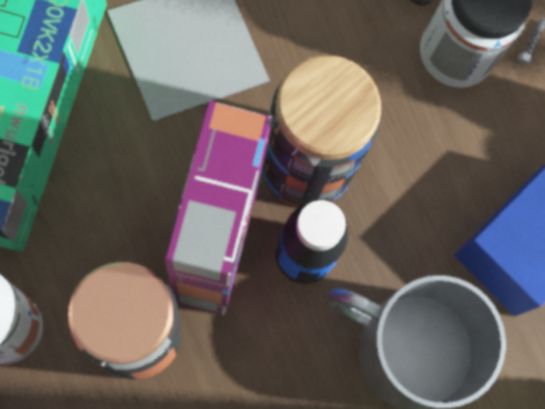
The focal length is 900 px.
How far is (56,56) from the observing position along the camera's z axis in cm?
63.4

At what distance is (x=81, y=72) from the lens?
0.699 m

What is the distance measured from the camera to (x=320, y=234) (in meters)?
0.578

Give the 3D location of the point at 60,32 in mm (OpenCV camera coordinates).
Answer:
(-144, -117, 639)

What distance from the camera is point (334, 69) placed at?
1.893 feet

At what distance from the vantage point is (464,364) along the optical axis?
2.181ft

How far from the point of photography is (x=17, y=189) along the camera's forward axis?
61.0 cm

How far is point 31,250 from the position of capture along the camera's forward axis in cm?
66.8

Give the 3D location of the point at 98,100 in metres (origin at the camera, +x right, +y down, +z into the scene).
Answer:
(-0.130, -0.078, 0.700)

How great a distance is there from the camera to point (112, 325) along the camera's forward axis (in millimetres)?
536

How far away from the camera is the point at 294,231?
1.956ft
